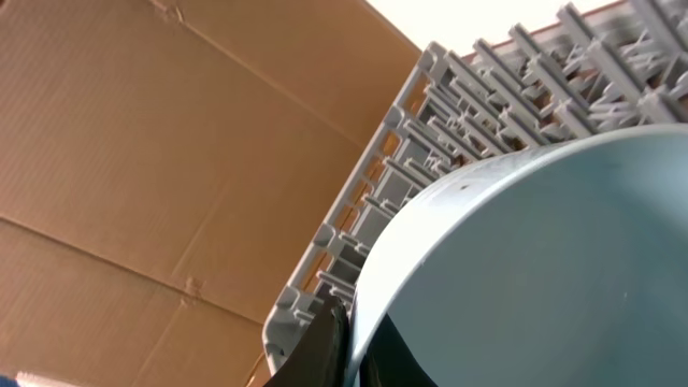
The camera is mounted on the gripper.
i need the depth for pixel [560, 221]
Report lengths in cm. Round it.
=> Relative to the camera, pixel [560, 221] sits at a depth of 11 centimeters.
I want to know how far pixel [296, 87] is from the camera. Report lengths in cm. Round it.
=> Pixel [296, 87] sits 60 centimeters from the camera.
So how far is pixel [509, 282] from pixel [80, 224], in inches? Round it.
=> The distance separating pixel [509, 282] and pixel [80, 224] is roughly 24 inches.
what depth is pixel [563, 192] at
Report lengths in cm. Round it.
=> The camera is separated from pixel [563, 192] by 10 centimeters.
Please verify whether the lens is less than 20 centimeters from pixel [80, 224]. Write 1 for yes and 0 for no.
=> 0
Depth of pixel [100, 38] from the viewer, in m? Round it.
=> Along the camera's viewing axis, pixel [100, 38] is 0.50 meters out.
